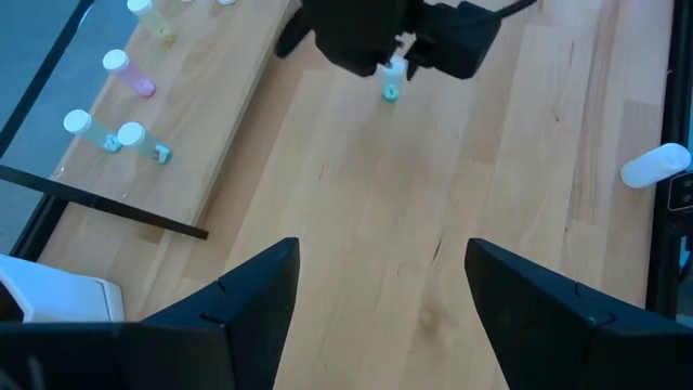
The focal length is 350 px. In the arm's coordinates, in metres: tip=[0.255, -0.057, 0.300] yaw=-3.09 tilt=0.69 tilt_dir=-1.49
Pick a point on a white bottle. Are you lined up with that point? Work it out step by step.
White bottle: pixel (655, 166)
Where the gripper would land if lowered straight down: (366, 306)
Error right in the image ≈ 0.316 m
Error up in the image ≈ 0.140 m
Image right, in the arm's axes = (cos(yaw), sin(yaw)) = (cos(-3.09), sin(-3.09)) = (-0.999, -0.052)
Image up, in the arm's axes = (-sin(yaw), cos(yaw)) = (0.052, -0.999)
Move = error right · image right + error up · image up = 0.316 · (-0.999, -0.052) + 0.140 · (0.052, -0.999) = (-0.308, -0.156) m
Goal = tip + move = (0.255, -0.057) + (-0.308, -0.156) = (-0.053, -0.213) m
Distance to move = √((-0.308)² + (-0.156)²) = 0.345 m
Lined up (within 0.02 m)? 0.345 ≥ 0.02, so no
